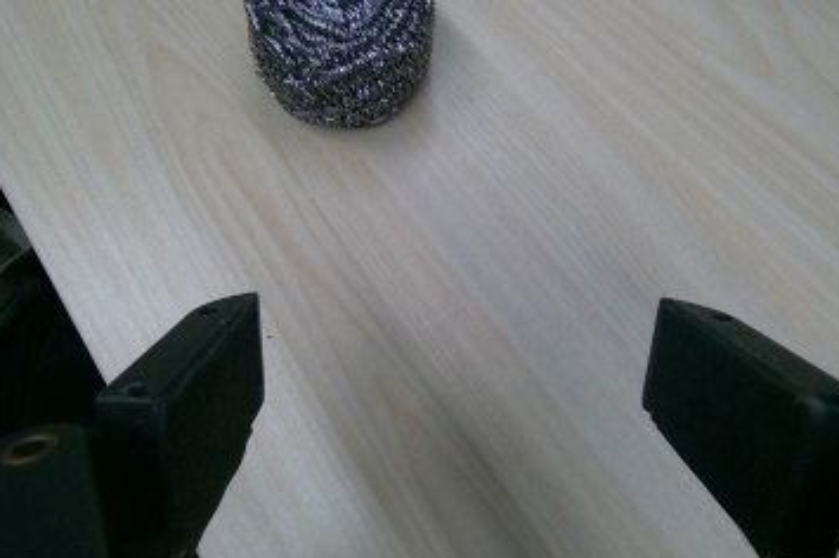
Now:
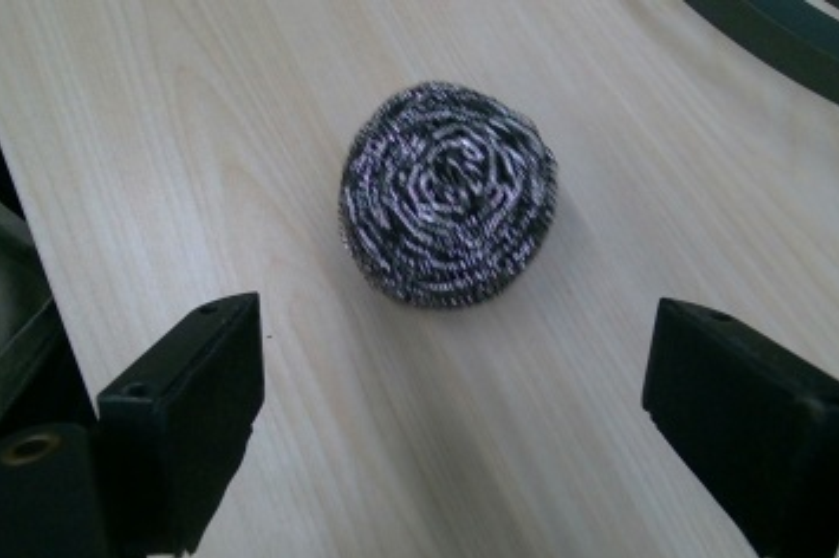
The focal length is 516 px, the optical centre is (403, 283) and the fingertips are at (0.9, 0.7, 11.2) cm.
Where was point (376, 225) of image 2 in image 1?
[278, 26]
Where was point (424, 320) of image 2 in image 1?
[346, 143]
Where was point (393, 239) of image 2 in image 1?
[294, 34]
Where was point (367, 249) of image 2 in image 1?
[274, 53]
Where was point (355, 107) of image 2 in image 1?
out of view
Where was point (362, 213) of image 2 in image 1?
[263, 17]
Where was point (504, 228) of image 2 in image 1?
[390, 9]
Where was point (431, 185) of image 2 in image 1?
out of view
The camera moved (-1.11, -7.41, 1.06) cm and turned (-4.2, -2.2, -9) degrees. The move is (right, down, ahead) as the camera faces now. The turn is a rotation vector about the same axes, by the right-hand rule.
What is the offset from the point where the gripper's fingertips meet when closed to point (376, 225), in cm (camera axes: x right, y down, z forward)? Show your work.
Match in image 1: (278, 26)
Lens distortion: small
With the camera's turn undone = (278, 26) rotated by (4.2, 2.2, 9) degrees = (340, -37)
Disparity in y = -37 - 225 = -262 px
Pixels from centre = -37 - 283 = -320 px
Depth = (focal length · move down - pixels from centre · move ahead) / disparity = (516 · (-7.41) - (-320) · 1.06) / (-262) = (-3823.56 - (-339.2)) / (-262) = -3484.36 / (-262) = 13.3 cm
Right of the camera = (x - centre x) · depth / focal length = (376 - 403) · 13.3 / 516 = -0.7 cm
Down from the camera = (y - centre y) · depth / focal length = (225 - 283) · 13.3 / 516 = -1.5 cm
Offset = (right, down, depth) - fingertips = (-0.7, -1.5, 13.3) - (0.9, 0.7, 11.2) = (-1.6, -2.2, 2.1) cm
Between the fingers? no
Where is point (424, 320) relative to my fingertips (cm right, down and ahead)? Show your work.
Match in image 1: (346, 143)
Lens distortion: small
With the camera's turn undone = (346, 143) rotated by (4.2, 2.2, 9) degrees = (391, 96)
Disparity in y = 96 - 320 = -224 px
Pixels from centre = 96 - 283 = -187 px
Depth = (focal length · move down - pixels from centre · move ahead) / disparity = (516 · (-7.41) - (-187) · 1.06) / (-224) = (-3823.56 - (-198.22)) / (-224) = -3625.34 / (-224) = 16.2 cm
Right of the camera = (x - centre x) · depth / focal length = (424 - 403) · 16.2 / 516 = 0.7 cm
Down from the camera = (y - centre y) · depth / focal length = (320 - 283) · 16.2 / 516 = 1.2 cm
Offset = (right, down, depth) - fingertips = (0.7, 1.2, 16.2) - (0.9, 0.7, 11.2) = (-0.2, 0.5, 5.0) cm
Between the fingers? no
